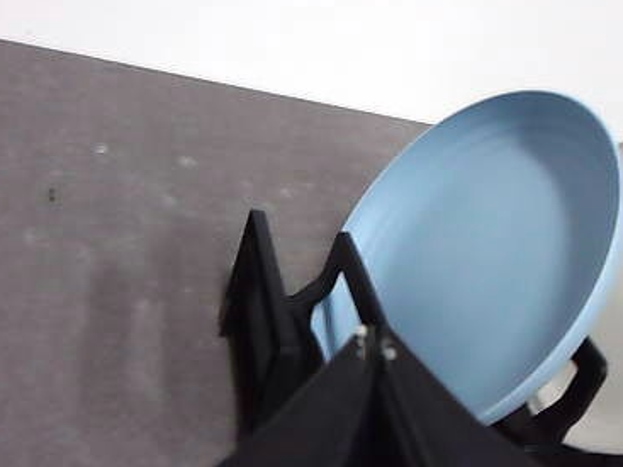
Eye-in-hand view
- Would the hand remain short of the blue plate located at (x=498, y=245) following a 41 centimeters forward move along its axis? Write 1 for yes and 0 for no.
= 0
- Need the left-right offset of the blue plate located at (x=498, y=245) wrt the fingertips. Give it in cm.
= 6.5 to the right
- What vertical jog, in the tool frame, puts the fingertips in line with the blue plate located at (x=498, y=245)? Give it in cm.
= 9.4 down
